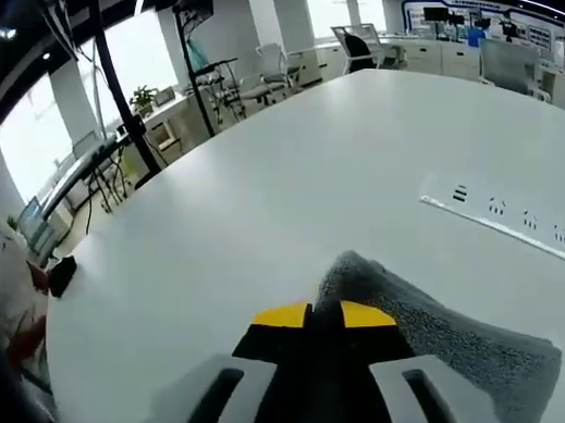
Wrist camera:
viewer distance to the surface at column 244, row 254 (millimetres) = 211
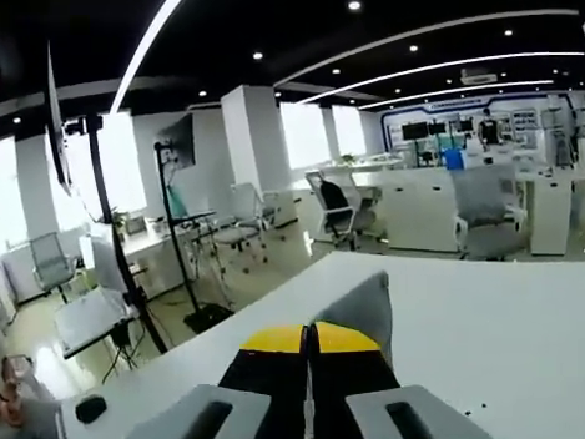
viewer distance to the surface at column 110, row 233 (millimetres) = 580
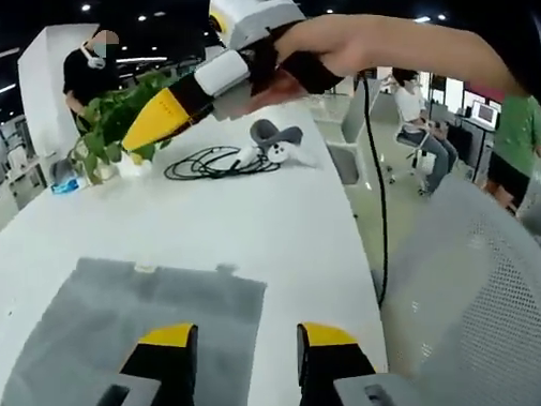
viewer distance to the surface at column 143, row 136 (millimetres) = 127
